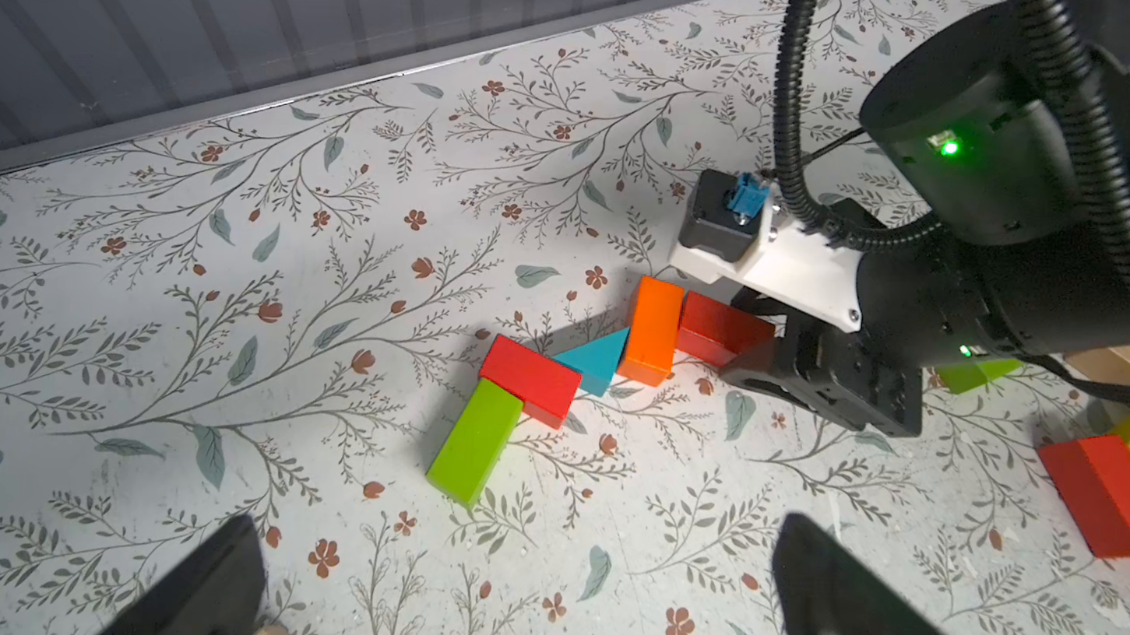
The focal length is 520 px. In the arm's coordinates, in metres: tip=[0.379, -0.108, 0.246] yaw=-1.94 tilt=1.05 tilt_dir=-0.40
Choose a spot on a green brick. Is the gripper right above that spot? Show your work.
Green brick: at (461, 468)
Going straight down, the gripper lands at: (493, 586)
Gap right in the picture: about -0.019 m
Gap up in the picture: about 0.051 m
Picture right, in the arm's axes = (cos(yaw), sin(yaw)) = (cos(-1.94), sin(-1.94)) = (-0.361, -0.933)
Picture up, in the arm's axes = (-sin(yaw), cos(yaw)) = (0.933, -0.361)
Move = gap right * picture right + gap up * picture up = -0.019 * (-0.361, -0.933) + 0.051 * (0.933, -0.361) = (0.054, -0.001) m
New position = tip + move = (0.379, -0.108) + (0.054, -0.001) = (0.433, -0.109) m
Length of the move = sqrt(0.054^2 + (-0.001)^2) = 0.054 m
Lined up (within 0.02 m)? 0.054 >= 0.02, so no
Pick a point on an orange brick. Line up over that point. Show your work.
Orange brick: at (658, 296)
Going straight down, the gripper lands at: (493, 586)
Gap right in the picture: about 0.106 m
Gap up in the picture: about 0.153 m
Picture right, in the arm's axes = (cos(yaw), sin(yaw)) = (cos(-1.94), sin(-1.94)) = (-0.361, -0.933)
Picture up, in the arm's axes = (-sin(yaw), cos(yaw)) = (0.933, -0.361)
Move = gap right * picture right + gap up * picture up = 0.106 * (-0.361, -0.933) + 0.153 * (0.933, -0.361) = (0.104, -0.154) m
New position = tip + move = (0.379, -0.108) + (0.104, -0.154) = (0.483, -0.262) m
Length of the move = sqrt(0.104^2 + (-0.154)^2) = 0.186 m
Lined up before the move (within 0.02 m)? 0.186 >= 0.02, so no
